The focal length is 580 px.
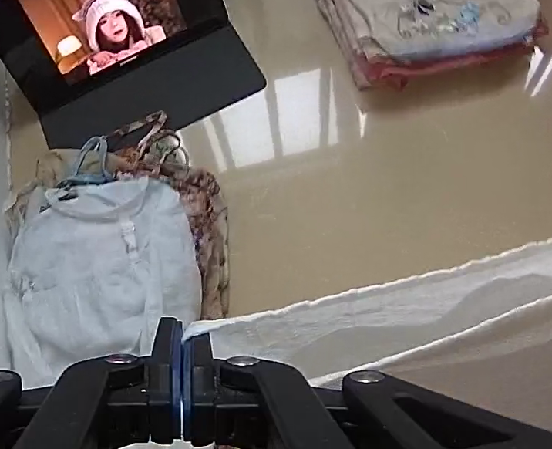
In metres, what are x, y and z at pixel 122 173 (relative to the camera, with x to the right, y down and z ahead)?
(-0.172, -0.058, 0.628)

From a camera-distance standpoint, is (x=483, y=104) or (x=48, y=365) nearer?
(x=48, y=365)

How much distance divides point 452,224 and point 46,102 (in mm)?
537

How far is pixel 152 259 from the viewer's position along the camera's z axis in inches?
22.27

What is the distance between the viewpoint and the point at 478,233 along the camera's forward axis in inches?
25.30

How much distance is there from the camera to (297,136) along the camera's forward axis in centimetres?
69.1

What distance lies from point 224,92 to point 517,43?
0.390 metres

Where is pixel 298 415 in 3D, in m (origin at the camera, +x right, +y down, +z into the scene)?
(0.004, 0.030, 0.086)

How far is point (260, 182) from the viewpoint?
676mm

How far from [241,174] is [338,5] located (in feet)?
0.844

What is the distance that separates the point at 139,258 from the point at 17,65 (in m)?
0.307

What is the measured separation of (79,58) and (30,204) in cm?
20.0

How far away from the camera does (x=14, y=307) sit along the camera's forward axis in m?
0.577

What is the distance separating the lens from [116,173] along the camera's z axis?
2.065 feet

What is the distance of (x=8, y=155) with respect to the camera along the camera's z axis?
27.56 inches

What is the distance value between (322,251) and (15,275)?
34.8cm

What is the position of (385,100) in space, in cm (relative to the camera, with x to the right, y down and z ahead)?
(14.0, -15.2, 70.0)

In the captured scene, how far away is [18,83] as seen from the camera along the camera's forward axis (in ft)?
2.176

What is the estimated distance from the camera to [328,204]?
66.2cm
